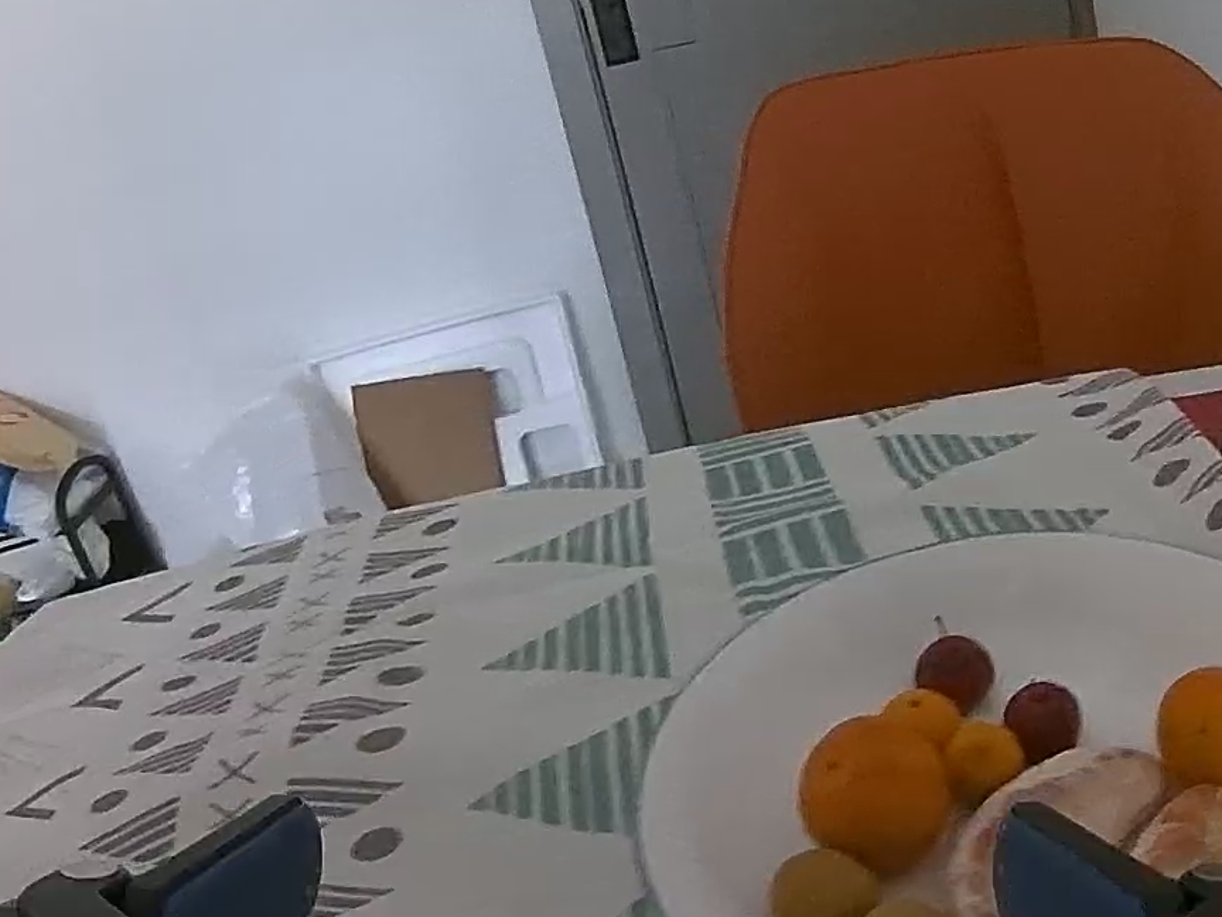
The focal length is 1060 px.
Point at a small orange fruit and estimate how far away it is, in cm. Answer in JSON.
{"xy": [876, 797], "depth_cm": 26.0}
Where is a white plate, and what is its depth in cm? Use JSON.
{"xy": [1112, 619], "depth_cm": 31.3}
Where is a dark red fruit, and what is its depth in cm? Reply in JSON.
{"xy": [1041, 715], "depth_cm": 28.6}
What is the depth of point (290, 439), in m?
1.66
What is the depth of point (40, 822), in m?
0.39
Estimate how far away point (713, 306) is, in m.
1.73
